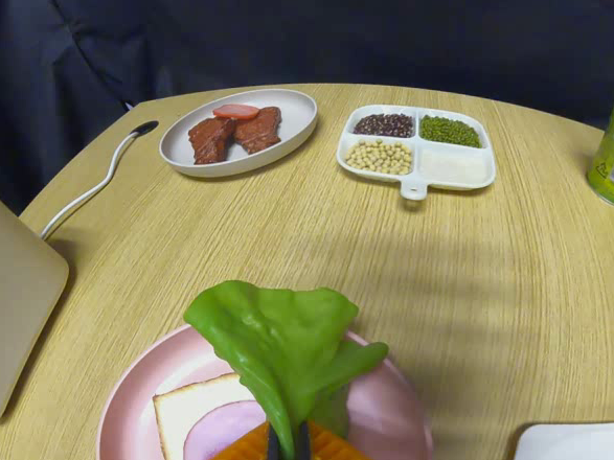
Q1. What's the range from the camera to the bench at (532, 285)? Report lengths in metres.
A1. 0.216 m

Q2. What's the range from the camera to the surface at (562, 232)? Report lengths in metres.
A2. 0.243 m

Q3. What's the range from the camera to the surface at (453, 347)? Report lengths in metres.
A3. 0.197 m

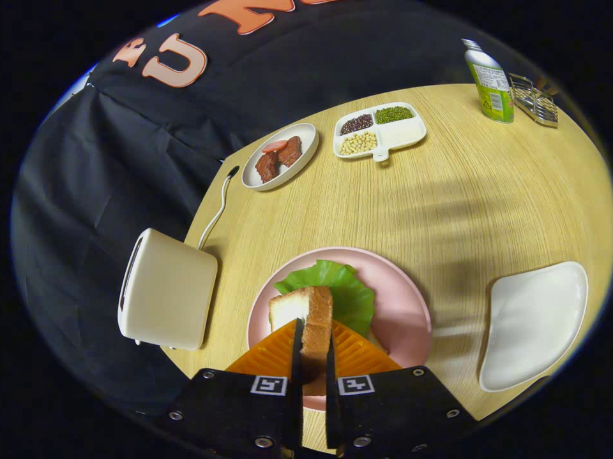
Q4. What's the range from the camera to the surface at (404, 192)? Report lengths in metres.
A4. 0.230 m

Q5. What's the range from the camera to the surface at (260, 218)? Report lengths in metres.
A5. 0.378 m

Q6. What's the range from the camera to the surface at (340, 156)? Report lengths in metres.
A6. 0.303 m

